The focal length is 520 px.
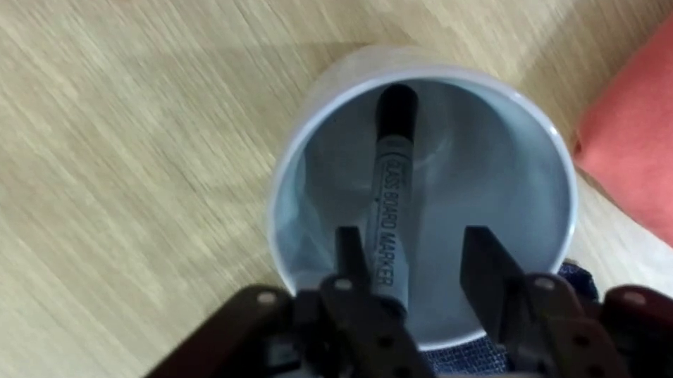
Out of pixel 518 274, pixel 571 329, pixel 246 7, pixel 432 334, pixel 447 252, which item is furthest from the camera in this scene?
pixel 246 7

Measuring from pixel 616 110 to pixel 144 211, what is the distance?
0.779 ft

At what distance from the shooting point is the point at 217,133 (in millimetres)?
264

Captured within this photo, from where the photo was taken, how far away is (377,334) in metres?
0.099

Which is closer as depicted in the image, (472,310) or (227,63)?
(472,310)

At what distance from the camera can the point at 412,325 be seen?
0.569 feet

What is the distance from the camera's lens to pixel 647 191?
24.4cm

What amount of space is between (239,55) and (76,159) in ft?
0.342

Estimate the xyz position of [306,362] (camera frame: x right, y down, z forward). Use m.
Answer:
(-0.007, 0.041, 0.119)

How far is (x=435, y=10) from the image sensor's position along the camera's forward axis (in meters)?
0.243

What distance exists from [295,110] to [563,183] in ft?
0.478

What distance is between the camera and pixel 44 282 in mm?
292

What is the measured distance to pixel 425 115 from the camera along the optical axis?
0.830 feet

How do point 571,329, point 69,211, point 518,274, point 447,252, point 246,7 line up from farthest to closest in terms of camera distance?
point 69,211, point 246,7, point 447,252, point 518,274, point 571,329

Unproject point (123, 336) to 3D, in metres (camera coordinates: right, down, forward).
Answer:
(-0.129, 0.090, 0.305)

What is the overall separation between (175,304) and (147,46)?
0.145 metres

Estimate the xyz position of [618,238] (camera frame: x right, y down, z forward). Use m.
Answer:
(0.151, 0.027, 0.283)

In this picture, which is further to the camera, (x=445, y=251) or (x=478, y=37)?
(x=478, y=37)

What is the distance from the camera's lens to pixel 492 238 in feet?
0.512

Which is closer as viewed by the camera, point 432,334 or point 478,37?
point 432,334

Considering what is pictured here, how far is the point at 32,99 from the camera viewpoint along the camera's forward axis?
0.844ft

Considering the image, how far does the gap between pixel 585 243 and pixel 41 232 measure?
0.981 feet

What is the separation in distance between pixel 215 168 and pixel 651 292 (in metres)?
0.204
